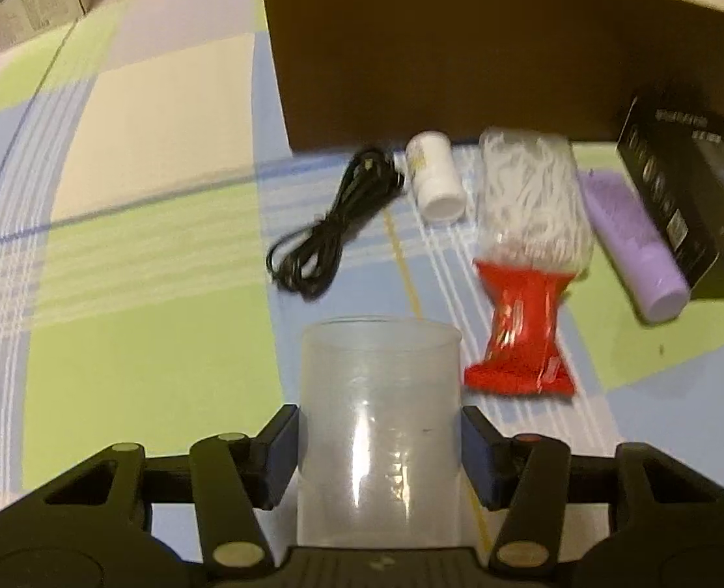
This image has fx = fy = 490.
Measured from the camera, the point at 659,337 is 221 millimetres away.
In this image, the depth of the point at 129,146 is roughly 305 millimetres.
The distance from the camera to the point at 443,428 is 130 millimetres.
The picture puts the point at 59,250 at a depth of 264 millimetres.
Along the camera's viewing axis, the point at 666,200 is 237 millimetres out.
Measured from the camera, the point at 125,525 is 63 millimetres away.
In this image, the depth of the point at 506,164 is roughly 252 millimetres.
